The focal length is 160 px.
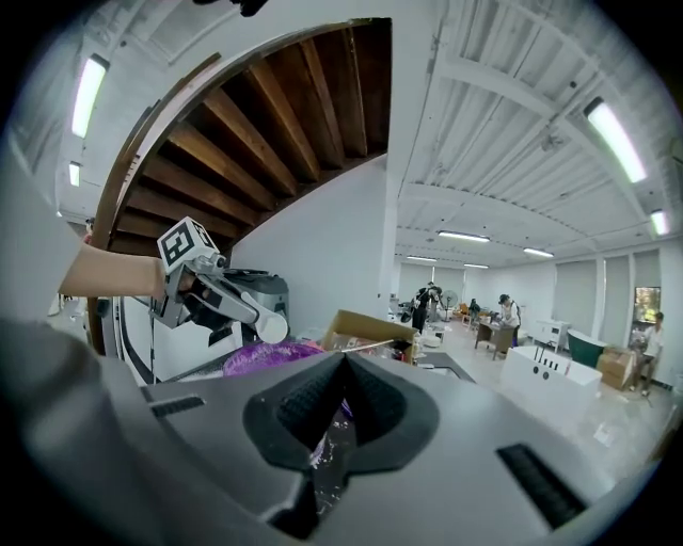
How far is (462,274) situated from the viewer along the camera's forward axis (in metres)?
4.91

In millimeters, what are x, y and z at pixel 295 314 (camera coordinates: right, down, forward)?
(-514, 411, 1577)

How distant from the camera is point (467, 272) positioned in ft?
16.23

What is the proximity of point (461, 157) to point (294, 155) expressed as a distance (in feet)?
5.82

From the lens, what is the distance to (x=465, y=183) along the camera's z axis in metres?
1.76

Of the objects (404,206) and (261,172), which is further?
(404,206)

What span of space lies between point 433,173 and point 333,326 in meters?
2.19

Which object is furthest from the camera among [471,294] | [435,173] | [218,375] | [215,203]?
[471,294]

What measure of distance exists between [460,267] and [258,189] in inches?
222.01

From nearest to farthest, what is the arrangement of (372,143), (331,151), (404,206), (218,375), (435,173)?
(218,375)
(331,151)
(372,143)
(435,173)
(404,206)

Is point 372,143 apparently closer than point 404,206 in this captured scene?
Yes

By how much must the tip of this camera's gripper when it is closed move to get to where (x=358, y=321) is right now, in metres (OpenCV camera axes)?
(0.092, 0.270, 0.954)

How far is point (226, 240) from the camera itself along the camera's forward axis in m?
1.64

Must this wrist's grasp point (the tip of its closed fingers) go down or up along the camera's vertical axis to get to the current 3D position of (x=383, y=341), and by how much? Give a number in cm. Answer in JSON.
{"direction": "down", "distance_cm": 39.3}

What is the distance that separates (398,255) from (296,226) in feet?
14.02

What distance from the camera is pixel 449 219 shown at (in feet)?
9.41

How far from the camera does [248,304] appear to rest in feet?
0.72

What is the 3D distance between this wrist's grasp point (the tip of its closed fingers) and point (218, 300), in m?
0.19

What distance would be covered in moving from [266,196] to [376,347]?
161.8 cm

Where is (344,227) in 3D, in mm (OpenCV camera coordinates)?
(-12, -452, 1537)

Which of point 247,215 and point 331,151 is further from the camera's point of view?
point 247,215

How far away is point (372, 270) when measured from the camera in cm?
152.3

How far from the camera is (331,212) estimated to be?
1.54 m

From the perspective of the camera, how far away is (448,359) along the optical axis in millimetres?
1142

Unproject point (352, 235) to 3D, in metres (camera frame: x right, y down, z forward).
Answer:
(0.070, -0.376, 1.533)

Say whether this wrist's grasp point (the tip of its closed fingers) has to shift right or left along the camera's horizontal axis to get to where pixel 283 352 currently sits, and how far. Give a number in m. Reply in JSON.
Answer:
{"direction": "left", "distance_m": 0.111}

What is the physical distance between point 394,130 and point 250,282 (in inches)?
64.67
